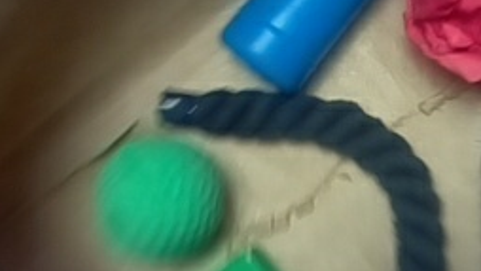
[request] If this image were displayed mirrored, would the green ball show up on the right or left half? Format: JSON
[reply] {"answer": "right"}
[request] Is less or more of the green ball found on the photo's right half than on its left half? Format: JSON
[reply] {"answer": "less"}
